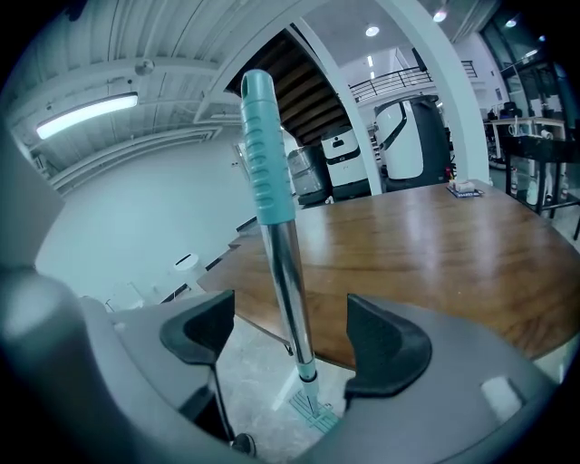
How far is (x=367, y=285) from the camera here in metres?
0.189

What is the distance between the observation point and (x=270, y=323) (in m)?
0.192

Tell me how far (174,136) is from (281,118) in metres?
2.012

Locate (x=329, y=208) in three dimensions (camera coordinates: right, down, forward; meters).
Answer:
(0.177, -0.070, 0.598)

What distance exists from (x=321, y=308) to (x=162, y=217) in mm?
2811

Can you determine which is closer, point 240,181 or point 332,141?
point 332,141

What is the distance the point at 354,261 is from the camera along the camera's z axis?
0.251m

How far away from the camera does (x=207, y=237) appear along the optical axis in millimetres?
2462

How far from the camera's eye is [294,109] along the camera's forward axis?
6.792ft

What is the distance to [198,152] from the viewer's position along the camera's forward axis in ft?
7.824

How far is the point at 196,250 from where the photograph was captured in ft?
7.438

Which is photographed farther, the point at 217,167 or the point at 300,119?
the point at 217,167

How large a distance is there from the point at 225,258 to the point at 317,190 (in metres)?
2.150

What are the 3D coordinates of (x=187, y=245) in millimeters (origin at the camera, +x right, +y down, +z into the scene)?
(-1882, 379, 2150)

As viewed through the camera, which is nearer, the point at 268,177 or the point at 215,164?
the point at 268,177

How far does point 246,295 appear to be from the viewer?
0.278m

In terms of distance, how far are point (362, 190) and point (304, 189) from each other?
1.088 m

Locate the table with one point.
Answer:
(453,244)

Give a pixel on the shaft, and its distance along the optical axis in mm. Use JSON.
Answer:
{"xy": [285, 264], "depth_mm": 81}
